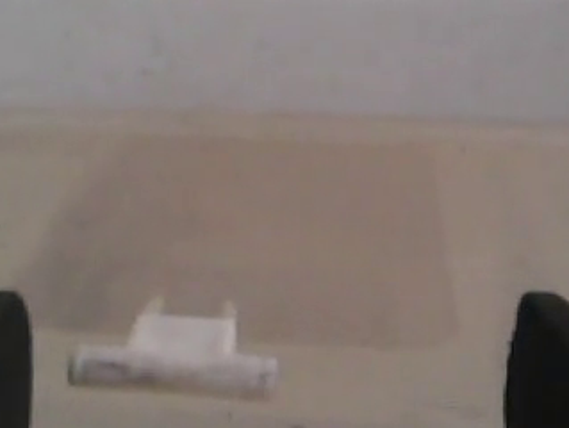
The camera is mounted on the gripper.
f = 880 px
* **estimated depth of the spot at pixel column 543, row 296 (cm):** 12.0
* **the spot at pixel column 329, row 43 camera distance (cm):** 10.8
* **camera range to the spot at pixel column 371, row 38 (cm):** 10.7
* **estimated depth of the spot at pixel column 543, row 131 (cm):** 11.0
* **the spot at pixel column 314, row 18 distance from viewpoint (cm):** 10.7
